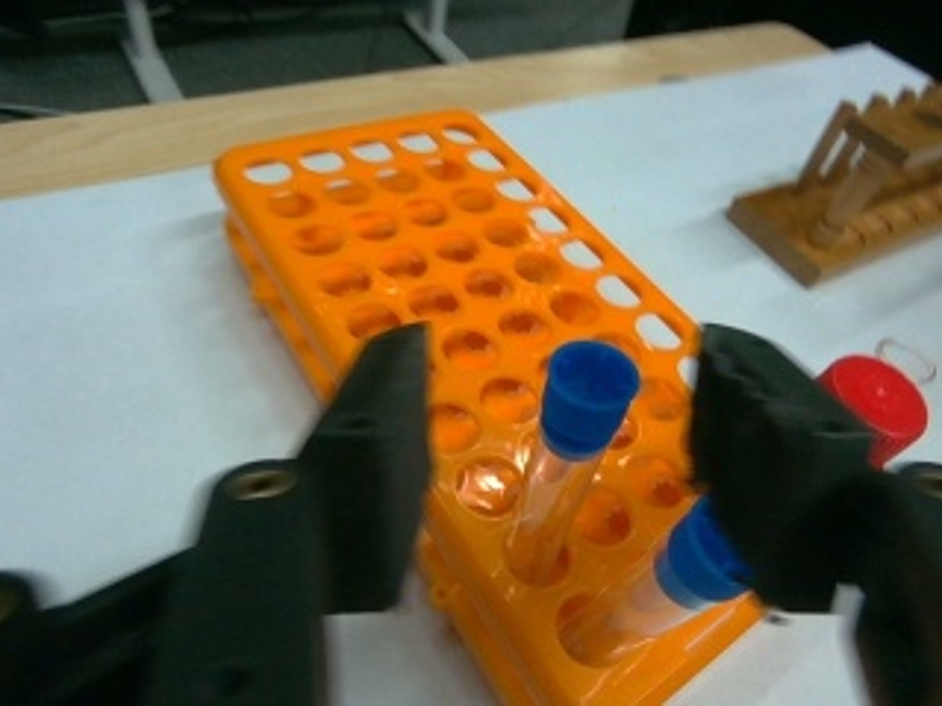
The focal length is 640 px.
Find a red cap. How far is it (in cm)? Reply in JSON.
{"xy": [861, 378], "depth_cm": 12.6}
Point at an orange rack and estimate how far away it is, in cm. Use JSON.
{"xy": [395, 225], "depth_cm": 24.4}
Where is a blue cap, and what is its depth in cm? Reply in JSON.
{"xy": [593, 372], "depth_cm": 10.9}
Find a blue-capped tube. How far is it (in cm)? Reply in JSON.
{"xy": [693, 575], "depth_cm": 9.2}
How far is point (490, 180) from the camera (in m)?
0.272
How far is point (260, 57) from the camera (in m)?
1.622
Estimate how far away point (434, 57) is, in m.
1.795
